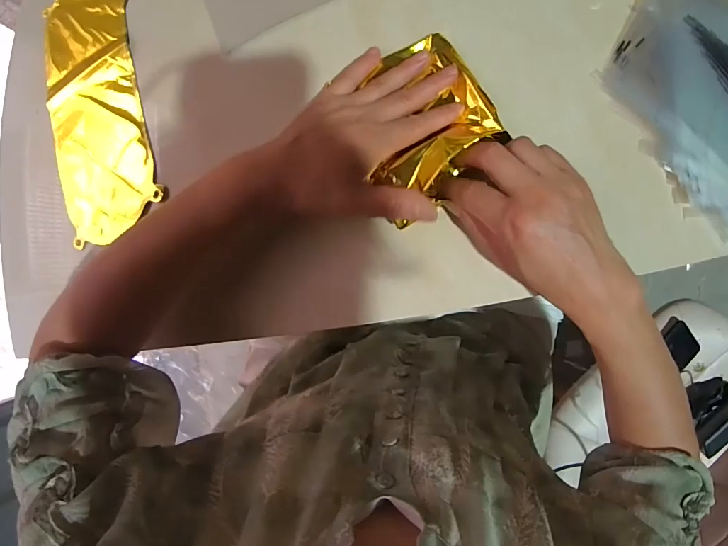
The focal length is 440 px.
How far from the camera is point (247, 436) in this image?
30.1cm

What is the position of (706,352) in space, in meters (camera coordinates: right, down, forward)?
(0.602, 0.148, 0.589)

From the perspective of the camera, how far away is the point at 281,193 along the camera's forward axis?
28.1 centimetres

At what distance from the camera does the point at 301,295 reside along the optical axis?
330 millimetres

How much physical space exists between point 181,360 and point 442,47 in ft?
4.065

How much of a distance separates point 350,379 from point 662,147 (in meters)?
0.346

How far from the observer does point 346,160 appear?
0.941ft

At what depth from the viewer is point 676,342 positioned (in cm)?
60.1

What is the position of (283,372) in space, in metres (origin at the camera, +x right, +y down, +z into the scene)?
(-0.081, 0.100, 0.428)

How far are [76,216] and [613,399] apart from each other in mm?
520

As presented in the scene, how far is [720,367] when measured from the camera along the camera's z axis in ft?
1.930

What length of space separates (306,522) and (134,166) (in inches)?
12.78

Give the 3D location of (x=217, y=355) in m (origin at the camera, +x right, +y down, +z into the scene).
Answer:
(-0.451, 0.256, 1.275)

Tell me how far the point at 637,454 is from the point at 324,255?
304 millimetres

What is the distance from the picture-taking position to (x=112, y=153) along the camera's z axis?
354 mm

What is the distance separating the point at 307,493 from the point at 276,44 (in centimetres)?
34.9

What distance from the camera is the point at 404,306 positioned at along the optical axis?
13.18 inches

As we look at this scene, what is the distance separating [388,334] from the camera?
1.623 feet
